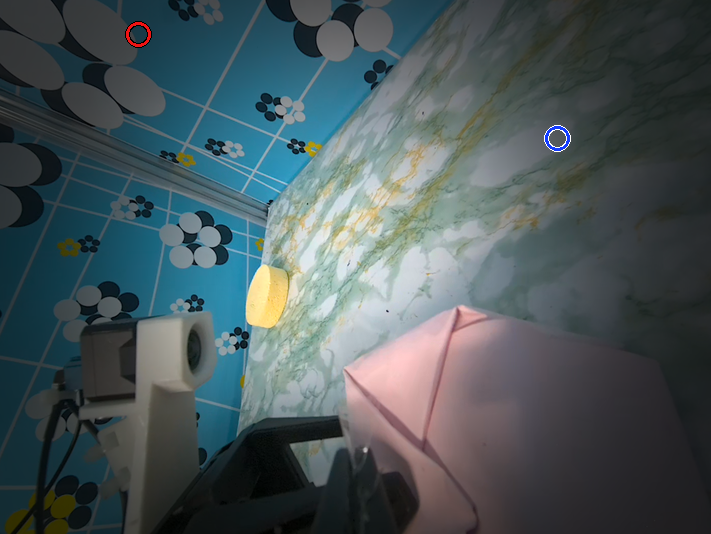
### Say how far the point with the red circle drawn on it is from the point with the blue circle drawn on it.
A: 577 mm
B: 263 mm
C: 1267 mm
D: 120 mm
A: 577 mm

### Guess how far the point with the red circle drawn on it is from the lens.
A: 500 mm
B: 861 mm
A: 500 mm

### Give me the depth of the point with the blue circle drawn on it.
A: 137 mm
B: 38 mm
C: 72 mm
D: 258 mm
D: 258 mm

